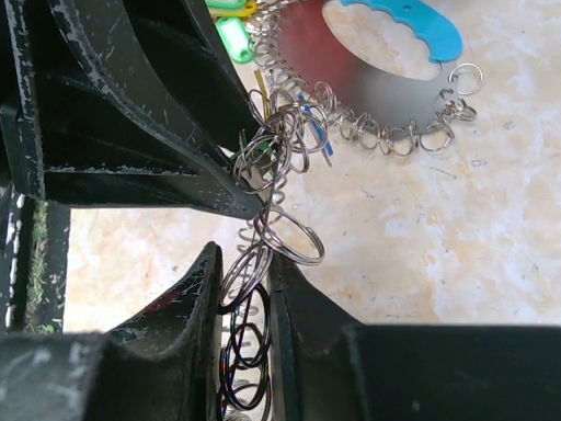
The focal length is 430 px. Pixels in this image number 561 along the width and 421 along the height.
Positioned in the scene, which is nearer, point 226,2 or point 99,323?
point 99,323

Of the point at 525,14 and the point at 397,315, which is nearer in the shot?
the point at 397,315

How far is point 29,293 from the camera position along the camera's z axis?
0.332 meters

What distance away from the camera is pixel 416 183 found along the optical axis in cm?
31.1

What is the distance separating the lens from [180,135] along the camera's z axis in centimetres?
12.6

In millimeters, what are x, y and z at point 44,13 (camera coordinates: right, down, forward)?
(-50, -41, 86)

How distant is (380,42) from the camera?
1.135ft

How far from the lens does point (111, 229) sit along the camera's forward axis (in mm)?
324

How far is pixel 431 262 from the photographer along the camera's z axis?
294 millimetres

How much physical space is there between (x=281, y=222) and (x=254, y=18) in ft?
0.592

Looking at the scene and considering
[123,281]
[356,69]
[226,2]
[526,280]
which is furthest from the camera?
[226,2]

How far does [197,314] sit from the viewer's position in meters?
0.088

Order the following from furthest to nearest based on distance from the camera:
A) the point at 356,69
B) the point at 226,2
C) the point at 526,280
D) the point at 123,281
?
the point at 226,2 → the point at 356,69 → the point at 123,281 → the point at 526,280

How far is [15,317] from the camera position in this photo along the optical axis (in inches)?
12.41

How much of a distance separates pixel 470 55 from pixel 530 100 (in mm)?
56

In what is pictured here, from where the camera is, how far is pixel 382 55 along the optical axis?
0.342m

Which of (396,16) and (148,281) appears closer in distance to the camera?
(148,281)

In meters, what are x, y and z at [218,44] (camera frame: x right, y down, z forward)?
(-0.021, -0.057, 0.145)

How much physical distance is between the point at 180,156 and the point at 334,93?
21.8 centimetres

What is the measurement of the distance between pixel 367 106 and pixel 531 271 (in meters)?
0.159

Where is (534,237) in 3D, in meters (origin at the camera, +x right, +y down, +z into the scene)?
(0.169, 0.018, 0.293)

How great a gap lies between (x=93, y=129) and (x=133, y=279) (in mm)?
198

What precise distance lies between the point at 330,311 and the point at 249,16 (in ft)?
1.085
